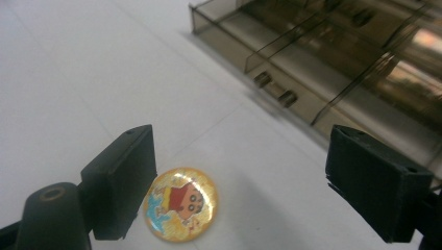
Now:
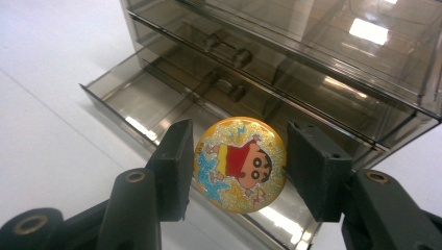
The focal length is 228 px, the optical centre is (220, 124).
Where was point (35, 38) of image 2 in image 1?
out of view
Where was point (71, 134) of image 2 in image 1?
[171, 54]
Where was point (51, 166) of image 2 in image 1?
[154, 77]
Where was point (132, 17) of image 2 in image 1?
out of view
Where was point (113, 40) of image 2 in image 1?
out of view
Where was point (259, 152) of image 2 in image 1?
moved
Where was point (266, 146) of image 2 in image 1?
moved
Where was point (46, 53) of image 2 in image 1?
out of view
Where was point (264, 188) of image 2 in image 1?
moved
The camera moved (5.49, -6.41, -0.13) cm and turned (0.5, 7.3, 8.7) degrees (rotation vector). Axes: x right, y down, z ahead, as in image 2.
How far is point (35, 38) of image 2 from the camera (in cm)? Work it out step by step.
Same point in image 1: out of view, so can't triangulate
Estimated depth ≈ 28.4 cm
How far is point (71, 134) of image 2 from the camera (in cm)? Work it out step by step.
Same point in image 1: (171, 54)
Lens distortion: small
With the camera's turn undone = (171, 54) rotated by (-0.5, -7.3, -8.7) degrees = (129, 64)
Disparity in y = 64 - 134 = -70 px
Pixels from centre = 64 - 124 = -60 px
Depth = (focal length × move down - pixels from centre × move ahead) / disparity = (228 × (-6.41) - (-60) × (-0.13)) / (-70) = (-1461.48 - 7.8) / (-70) = -1469.28 / (-70) = 21.0 cm
